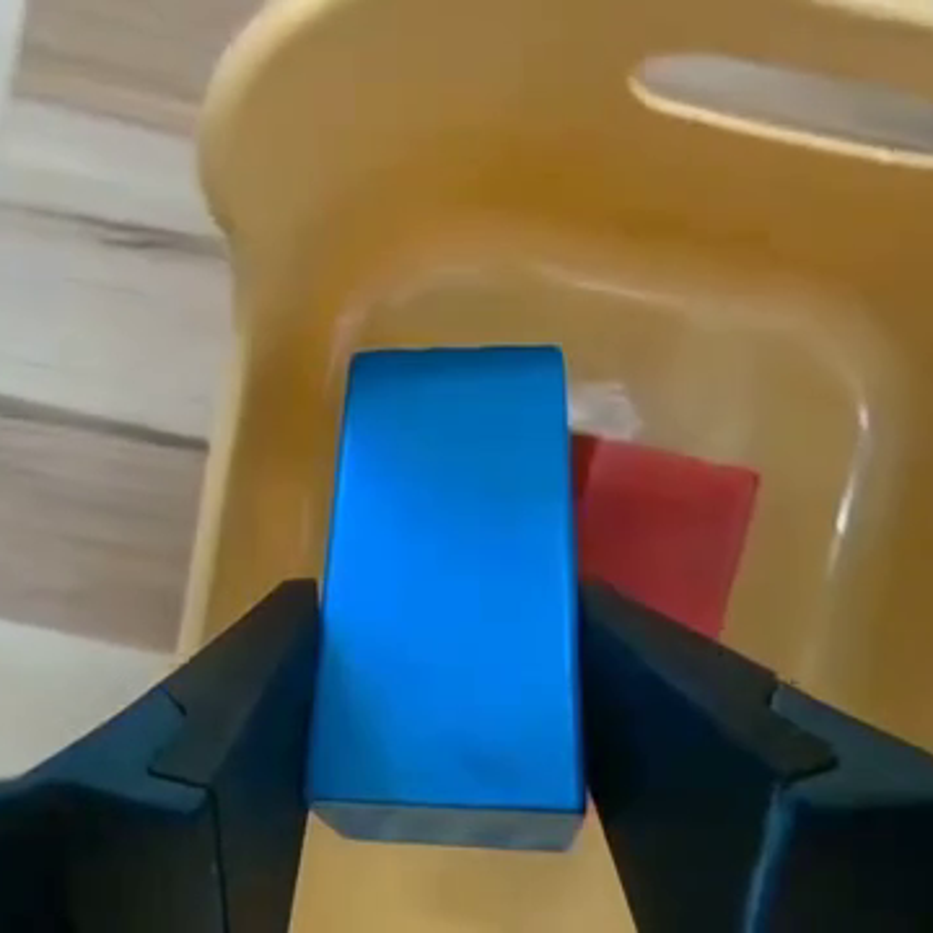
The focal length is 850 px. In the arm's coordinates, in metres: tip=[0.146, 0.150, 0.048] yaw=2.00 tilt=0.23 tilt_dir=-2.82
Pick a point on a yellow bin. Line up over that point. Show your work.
Yellow bin: pixel (817, 206)
Going straight down, the gripper lands at: (451, 610)
Error right in the image: about 0.060 m
Error up in the image: about 0.056 m
Image right, in the arm's axes = (cos(yaw), sin(yaw)) = (cos(2.00), sin(2.00)) = (-0.416, 0.909)
Image up, in the arm's axes = (-sin(yaw), cos(yaw)) = (-0.909, -0.416)
Move = error right * image right + error up * image up = 0.060 * (-0.416, 0.909) + 0.056 * (-0.909, -0.416) = (-0.076, 0.031) m
Target = tip + move = (0.146, 0.150) + (-0.076, 0.031) = (0.070, 0.181) m
Length of the move = sqrt((-0.076)^2 + 0.031^2) = 0.082 m
Already lined up (within 0.02 m)? 0.082 >= 0.02, so no
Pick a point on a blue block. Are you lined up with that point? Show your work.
Blue block: pixel (444, 739)
Going straight down, the gripper lands at: (451, 610)
Error right in the image: about -0.003 m
Error up in the image: about -0.007 m
Image right, in the arm's axes = (cos(yaw), sin(yaw)) = (cos(2.00), sin(2.00)) = (-0.416, 0.909)
Image up, in the arm's axes = (-sin(yaw), cos(yaw)) = (-0.909, -0.416)
Move = error right * image right + error up * image up = -0.003 * (-0.416, 0.909) + (-0.007) * (-0.909, -0.416) = (0.008, 0.000) m
Target = tip + move = (0.146, 0.150) + (0.008, 0.000) = (0.154, 0.150) m
Length of the move = sqrt(0.008^2 + 0.000^2) = 0.008 m
Lined up (within 0.02 m)? 0.008 < 0.02, so yes
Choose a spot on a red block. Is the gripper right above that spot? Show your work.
Red block: pixel (662, 504)
Going straight down, the gripper lands at: (451, 610)
Error right in the image: about 0.039 m
Error up in the image: about 0.009 m
Image right, in the arm's axes = (cos(yaw), sin(yaw)) = (cos(2.00), sin(2.00)) = (-0.416, 0.909)
Image up, in the arm's axes = (-sin(yaw), cos(yaw)) = (-0.909, -0.416)
Move = error right * image right + error up * image up = 0.039 * (-0.416, 0.909) + 0.009 * (-0.909, -0.416) = (-0.024, 0.032) m
Target = tip + move = (0.146, 0.150) + (-0.024, 0.032) = (0.122, 0.182) m
Length of the move = sqrt((-0.024)^2 + 0.032^2) = 0.040 m
Lined up (within 0.02 m)? 0.040 >= 0.02, so no
